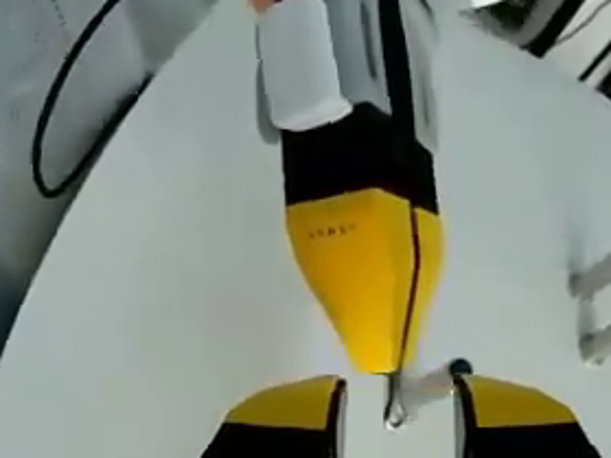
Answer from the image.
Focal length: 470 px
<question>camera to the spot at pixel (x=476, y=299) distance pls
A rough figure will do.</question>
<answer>About 28 cm</answer>
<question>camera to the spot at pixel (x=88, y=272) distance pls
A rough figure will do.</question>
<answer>About 22 cm</answer>
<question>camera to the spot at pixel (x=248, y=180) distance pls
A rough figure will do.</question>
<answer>About 28 cm</answer>
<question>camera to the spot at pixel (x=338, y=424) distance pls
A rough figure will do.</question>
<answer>About 9 cm</answer>
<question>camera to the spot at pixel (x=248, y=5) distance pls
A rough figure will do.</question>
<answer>About 38 cm</answer>
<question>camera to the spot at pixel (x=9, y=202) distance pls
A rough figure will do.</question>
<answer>About 23 cm</answer>
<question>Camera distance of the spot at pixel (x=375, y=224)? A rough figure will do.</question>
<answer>About 10 cm</answer>
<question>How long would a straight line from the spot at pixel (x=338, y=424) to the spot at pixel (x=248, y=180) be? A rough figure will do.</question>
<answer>About 21 cm</answer>
